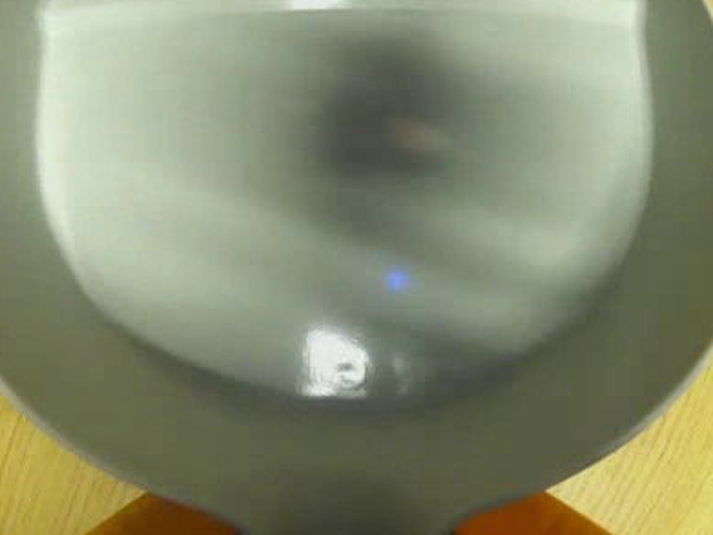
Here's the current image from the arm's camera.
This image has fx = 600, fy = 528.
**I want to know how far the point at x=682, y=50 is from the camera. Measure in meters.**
~0.139 meters

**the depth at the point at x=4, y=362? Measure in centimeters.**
~11.8 centimeters

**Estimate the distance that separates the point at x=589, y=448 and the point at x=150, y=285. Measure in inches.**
~4.8 inches

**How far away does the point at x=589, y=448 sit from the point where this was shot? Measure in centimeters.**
~11.6 centimeters

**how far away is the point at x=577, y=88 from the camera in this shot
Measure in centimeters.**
~15.3 centimeters

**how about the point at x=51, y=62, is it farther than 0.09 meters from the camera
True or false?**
True

